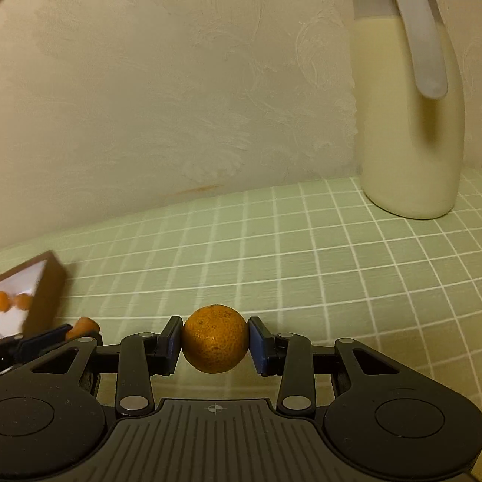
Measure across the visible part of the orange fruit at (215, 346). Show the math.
Actual size ≈ 3.3 cm
Edge pixels: (215, 304), (215, 373)
Size in pixels = 373 − 304 = 69 px
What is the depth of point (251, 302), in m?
0.24
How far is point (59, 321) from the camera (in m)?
0.29
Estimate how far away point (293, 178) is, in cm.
38.5
